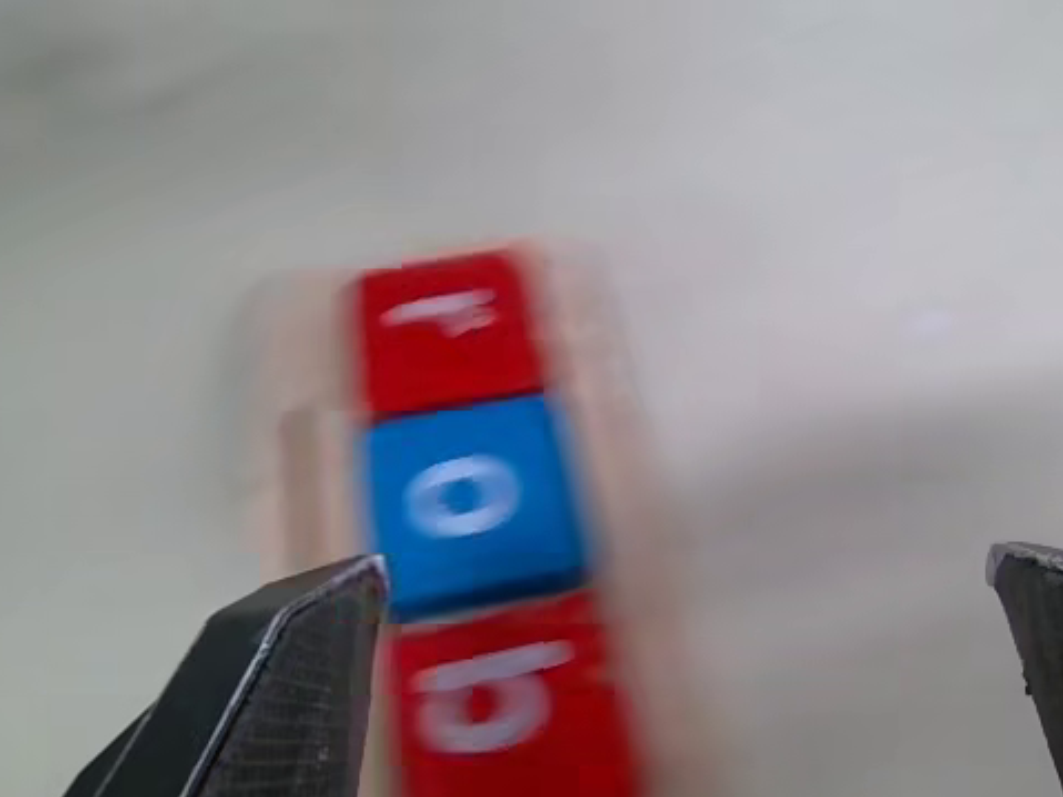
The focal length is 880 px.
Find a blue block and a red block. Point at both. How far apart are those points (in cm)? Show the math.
Blue block: at (473, 518), depth: about 13.2 cm
Red block: at (513, 727), depth: about 11.7 cm
Gap in the image plane: about 2.9 cm
Depth gap = 13.2 - 11.7 = 1.5 cm
Distance = sqrt(gap in the image plane^2 + depth gap^2) = sqrt(2.9^2 + 1.5^2) = 3.3 cm
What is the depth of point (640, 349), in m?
0.15
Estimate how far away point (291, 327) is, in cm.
15.1
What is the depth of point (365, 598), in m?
0.09
